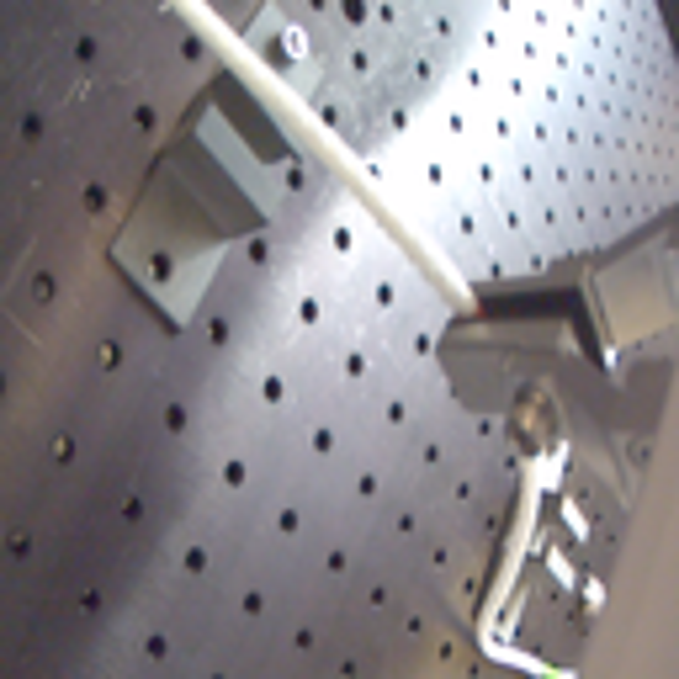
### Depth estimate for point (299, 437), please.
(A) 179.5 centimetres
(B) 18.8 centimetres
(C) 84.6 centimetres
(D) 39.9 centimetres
B

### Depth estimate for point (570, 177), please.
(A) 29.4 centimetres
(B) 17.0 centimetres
A

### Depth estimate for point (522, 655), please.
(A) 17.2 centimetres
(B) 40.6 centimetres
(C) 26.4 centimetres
C

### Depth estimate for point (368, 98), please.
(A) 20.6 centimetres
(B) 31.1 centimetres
A

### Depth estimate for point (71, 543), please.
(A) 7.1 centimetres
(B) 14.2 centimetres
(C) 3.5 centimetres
B

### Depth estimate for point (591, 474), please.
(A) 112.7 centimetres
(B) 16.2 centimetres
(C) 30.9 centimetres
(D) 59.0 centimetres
C

